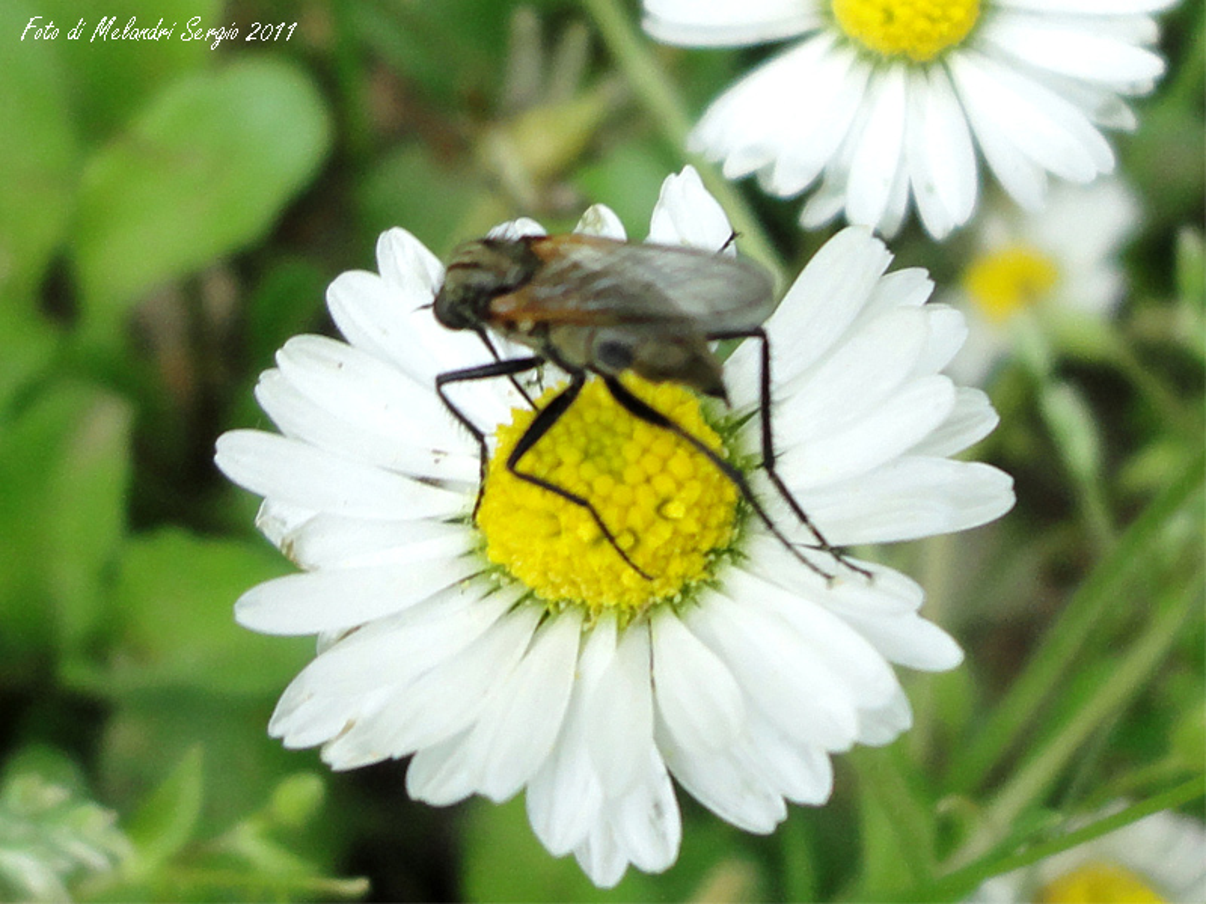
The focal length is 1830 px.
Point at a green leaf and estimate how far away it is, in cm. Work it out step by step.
Pixel: (195, 178)
Edge pixels: (80, 280), (306, 79)
Size in the image = √((306 - 80)² + (280 - 79)²) = 302 px
Real size ≈ 1.3 cm
Distance from the camera = focal length · real size / size in the image = 1830 · 1.3 / 302 = 7.9 cm
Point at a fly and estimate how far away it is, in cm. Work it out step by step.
Pixel: (612, 339)
Edge pixels: (449, 267), (866, 571)
Size in the image = √((866 - 449)² + (571 - 267)²) = 516 px
Real size ≈ 1.5 cm
Distance from the camera = focal length · real size / size in the image = 1830 · 1.5 / 516 = 5.3 cm
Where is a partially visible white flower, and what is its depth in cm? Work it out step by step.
Pixel: (561, 597)
Edge pixels: (235, 609), (1007, 506)
Size in the image = √((1007 - 235)² + (609 - 506)²) = 779 px
Real size ≈ 2.3 cm
Distance from the camera = focal length · real size / size in the image = 1830 · 2.3 / 779 = 5.4 cm
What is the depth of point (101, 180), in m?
0.08
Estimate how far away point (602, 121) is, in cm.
8.6
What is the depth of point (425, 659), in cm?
5.4
